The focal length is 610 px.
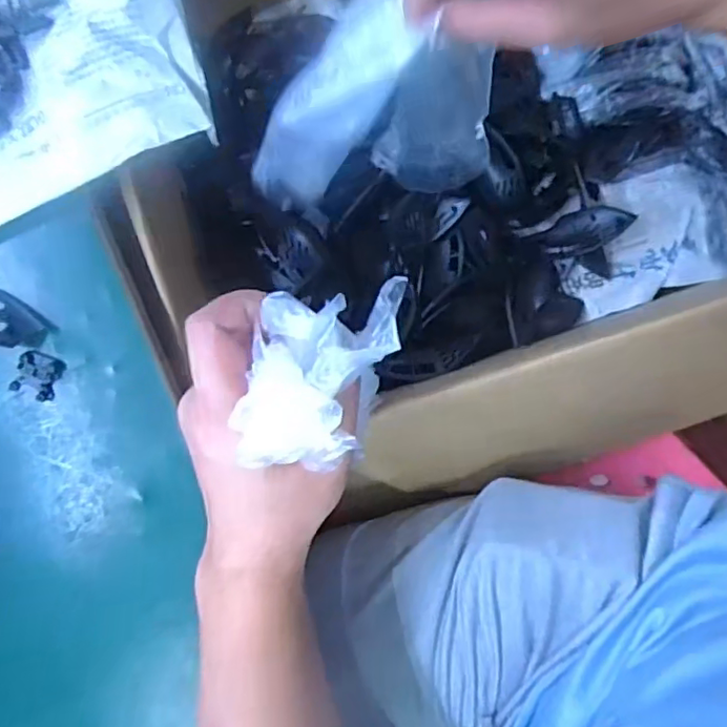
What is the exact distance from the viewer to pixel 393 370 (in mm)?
488

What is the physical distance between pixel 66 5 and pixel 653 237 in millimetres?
476

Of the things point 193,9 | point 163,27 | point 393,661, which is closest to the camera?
point 163,27

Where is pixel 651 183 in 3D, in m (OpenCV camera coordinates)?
(0.257, -0.161, 0.525)

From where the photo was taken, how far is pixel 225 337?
11.14 inches

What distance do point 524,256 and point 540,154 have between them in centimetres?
8.5

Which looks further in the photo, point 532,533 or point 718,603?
point 532,533

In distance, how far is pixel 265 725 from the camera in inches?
11.94

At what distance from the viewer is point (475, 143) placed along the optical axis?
373 millimetres

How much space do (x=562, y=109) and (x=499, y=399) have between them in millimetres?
273

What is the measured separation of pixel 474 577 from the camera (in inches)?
16.00

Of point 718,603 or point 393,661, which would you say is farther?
point 393,661

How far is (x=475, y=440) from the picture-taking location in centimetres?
42.1

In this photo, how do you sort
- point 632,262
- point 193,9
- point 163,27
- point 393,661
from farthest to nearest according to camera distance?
point 632,262
point 193,9
point 393,661
point 163,27

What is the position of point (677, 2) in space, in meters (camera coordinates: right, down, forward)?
(0.126, -0.145, 0.230)

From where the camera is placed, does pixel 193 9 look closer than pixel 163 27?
No

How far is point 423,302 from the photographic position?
19.09 inches

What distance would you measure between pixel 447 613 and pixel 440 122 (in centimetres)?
30.9

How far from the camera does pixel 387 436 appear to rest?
1.273 feet

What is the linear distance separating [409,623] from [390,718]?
63mm

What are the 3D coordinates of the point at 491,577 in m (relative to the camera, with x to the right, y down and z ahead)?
(0.082, 0.135, 0.405)

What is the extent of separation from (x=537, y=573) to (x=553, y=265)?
0.832 ft

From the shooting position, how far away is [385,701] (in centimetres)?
41.3
